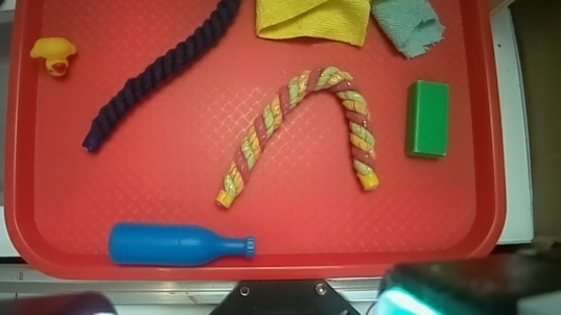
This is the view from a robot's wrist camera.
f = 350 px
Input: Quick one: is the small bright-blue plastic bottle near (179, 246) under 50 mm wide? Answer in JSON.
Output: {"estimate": true}
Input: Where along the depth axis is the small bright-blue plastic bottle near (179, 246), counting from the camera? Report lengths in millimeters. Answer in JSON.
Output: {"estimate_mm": 247}
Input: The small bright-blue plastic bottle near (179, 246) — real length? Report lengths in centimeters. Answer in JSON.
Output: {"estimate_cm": 11}
